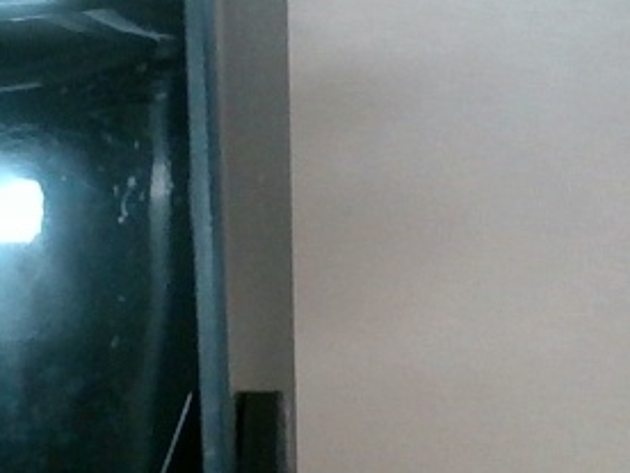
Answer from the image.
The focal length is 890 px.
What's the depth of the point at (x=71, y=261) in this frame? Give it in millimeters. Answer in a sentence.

The camera is separated from the point at (x=71, y=261) by 242 mm.

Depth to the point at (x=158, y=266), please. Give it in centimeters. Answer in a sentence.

The range from the camera to the point at (x=158, y=266) is 24.1 cm.

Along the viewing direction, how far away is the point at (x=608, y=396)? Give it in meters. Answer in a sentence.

The camera sees the point at (x=608, y=396) at a depth of 0.415 m.

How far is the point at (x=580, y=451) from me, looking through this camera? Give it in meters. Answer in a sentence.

Along the camera's viewing axis, the point at (x=580, y=451) is 0.422 m out.

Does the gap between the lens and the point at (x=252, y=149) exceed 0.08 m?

Yes

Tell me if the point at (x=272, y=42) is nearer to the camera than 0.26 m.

Yes

